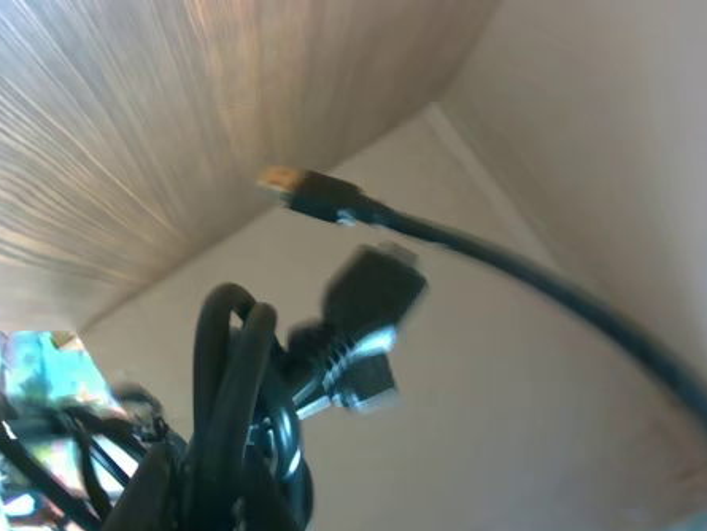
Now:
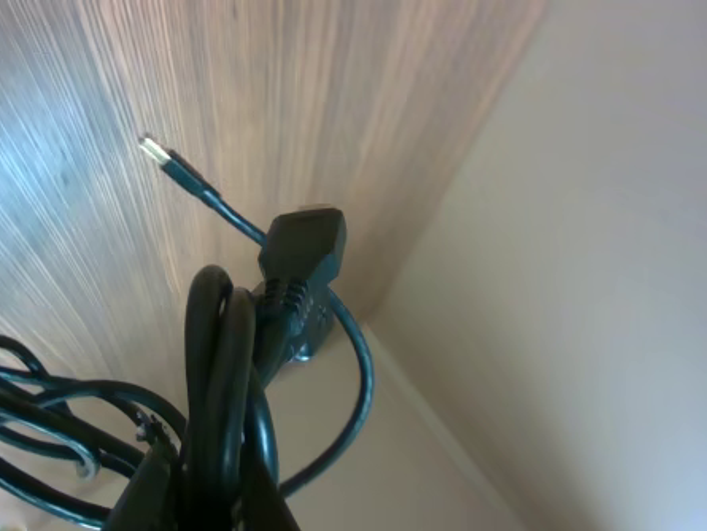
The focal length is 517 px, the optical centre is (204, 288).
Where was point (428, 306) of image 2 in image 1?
[520, 62]
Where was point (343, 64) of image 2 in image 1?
out of view
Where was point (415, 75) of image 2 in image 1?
out of view
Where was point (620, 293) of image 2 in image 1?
out of view
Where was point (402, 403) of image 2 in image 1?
[470, 190]
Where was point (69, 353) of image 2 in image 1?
[71, 125]
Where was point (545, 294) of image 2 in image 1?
out of view
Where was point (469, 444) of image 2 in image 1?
[544, 231]
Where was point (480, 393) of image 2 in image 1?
[571, 169]
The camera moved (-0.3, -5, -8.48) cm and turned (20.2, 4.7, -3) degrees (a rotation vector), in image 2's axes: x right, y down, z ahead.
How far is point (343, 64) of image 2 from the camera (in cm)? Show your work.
Same point in image 1: out of view, so can't triangulate
Estimated depth ≈ 35.4 cm
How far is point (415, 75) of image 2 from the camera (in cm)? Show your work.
Same point in image 1: out of view, so can't triangulate
Estimated depth ≈ 41.2 cm
